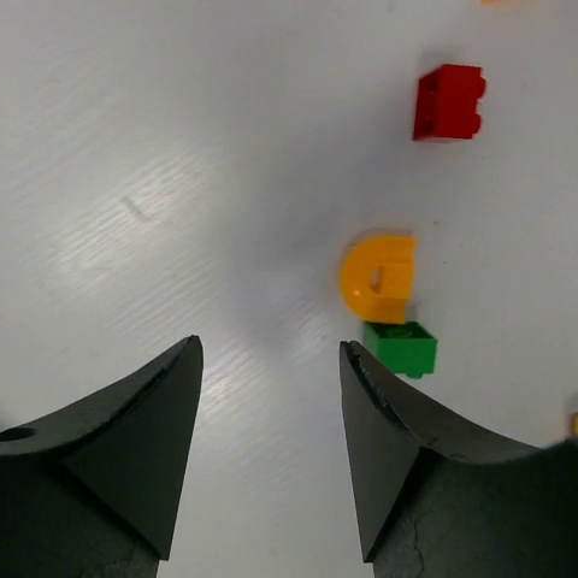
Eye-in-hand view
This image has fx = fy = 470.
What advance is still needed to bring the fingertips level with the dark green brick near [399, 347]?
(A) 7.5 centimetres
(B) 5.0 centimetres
B
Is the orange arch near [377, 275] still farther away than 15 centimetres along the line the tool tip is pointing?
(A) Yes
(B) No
B
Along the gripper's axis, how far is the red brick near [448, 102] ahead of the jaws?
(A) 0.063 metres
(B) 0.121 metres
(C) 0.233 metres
B
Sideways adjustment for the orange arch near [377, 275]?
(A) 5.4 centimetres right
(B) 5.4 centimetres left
A
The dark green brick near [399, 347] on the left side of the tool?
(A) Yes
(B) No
B
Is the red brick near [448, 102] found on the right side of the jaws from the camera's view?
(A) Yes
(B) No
A
